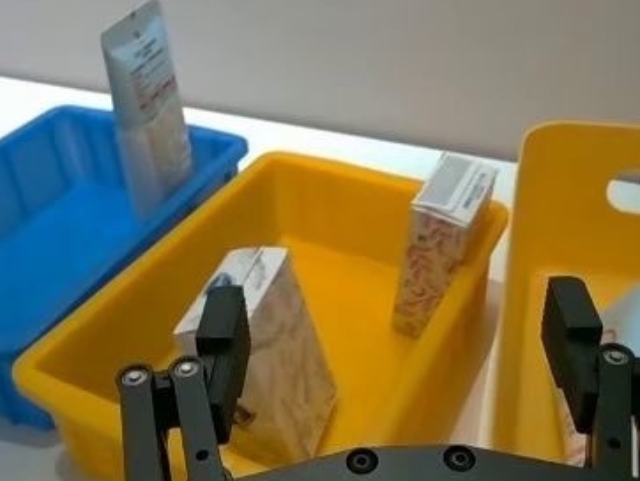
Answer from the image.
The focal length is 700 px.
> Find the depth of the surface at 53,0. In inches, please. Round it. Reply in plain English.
The surface at 53,0 lies at roughly 29 inches from the camera.
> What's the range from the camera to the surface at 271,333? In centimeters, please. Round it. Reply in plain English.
From the viewpoint of this photo, the surface at 271,333 is 32 centimeters away.
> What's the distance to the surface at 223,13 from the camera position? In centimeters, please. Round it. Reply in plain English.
The camera sees the surface at 223,13 at a depth of 66 centimeters.
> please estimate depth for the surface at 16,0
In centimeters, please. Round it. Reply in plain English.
The z-distance from the camera to the surface at 16,0 is 75 centimeters.
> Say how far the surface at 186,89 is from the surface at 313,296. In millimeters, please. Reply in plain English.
The actual distance between the surface at 186,89 and the surface at 313,296 is close to 347 millimeters.
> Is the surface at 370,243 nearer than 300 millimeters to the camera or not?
no
